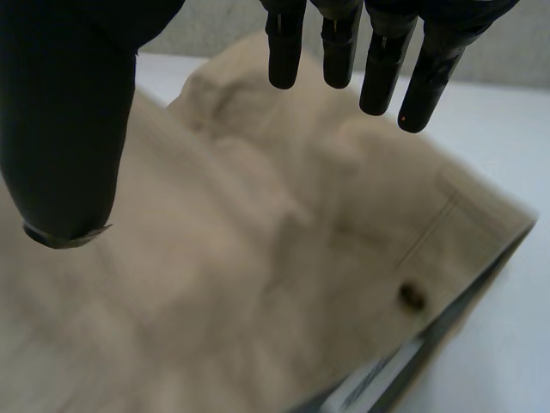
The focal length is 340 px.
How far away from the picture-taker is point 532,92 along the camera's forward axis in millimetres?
570

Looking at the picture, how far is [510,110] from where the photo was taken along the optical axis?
1.635ft

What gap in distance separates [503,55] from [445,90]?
10.9 cm

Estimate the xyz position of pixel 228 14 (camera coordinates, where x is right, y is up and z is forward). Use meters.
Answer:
(-0.095, 0.410, 0.728)

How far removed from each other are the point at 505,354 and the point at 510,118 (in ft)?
1.322

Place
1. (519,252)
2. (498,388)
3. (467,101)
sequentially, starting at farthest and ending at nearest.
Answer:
(467,101), (519,252), (498,388)

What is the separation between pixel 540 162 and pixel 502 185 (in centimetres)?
8.1

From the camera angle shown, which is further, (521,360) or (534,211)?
(534,211)

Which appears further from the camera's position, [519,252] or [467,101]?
[467,101]

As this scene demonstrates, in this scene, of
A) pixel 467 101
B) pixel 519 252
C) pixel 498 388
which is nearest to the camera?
pixel 498 388

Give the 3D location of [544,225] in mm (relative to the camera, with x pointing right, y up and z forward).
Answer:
(232, -19, 286)

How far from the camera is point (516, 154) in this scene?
387mm

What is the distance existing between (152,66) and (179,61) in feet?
0.215

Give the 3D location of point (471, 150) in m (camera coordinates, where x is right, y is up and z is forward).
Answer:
(0.236, 0.063, 0.398)

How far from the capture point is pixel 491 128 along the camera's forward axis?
1.465 ft

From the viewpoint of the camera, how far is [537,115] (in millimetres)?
481

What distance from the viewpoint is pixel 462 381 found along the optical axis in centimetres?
18.5

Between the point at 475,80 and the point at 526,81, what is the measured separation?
0.249ft

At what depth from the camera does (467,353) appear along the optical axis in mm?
198

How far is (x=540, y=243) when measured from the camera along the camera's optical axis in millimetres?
270

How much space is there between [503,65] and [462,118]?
198mm

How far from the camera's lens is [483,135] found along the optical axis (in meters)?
0.430
